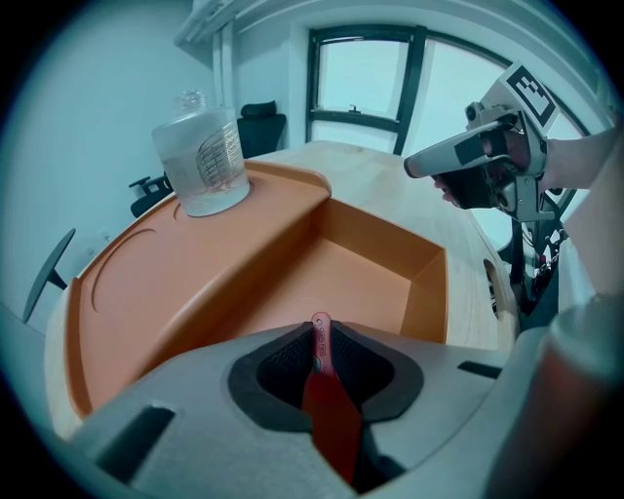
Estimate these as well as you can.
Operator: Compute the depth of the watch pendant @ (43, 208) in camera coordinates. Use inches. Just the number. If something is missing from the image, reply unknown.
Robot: unknown
